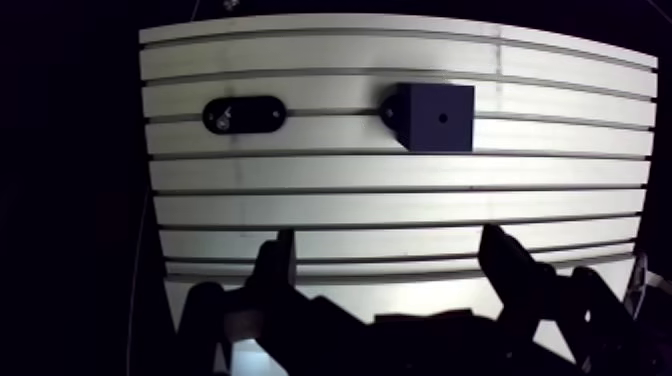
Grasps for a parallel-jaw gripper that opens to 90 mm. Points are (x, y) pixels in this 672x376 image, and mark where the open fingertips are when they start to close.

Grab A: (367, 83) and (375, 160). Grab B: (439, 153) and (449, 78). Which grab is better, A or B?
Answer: B

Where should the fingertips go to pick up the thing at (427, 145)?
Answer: [[430, 78], [436, 153]]

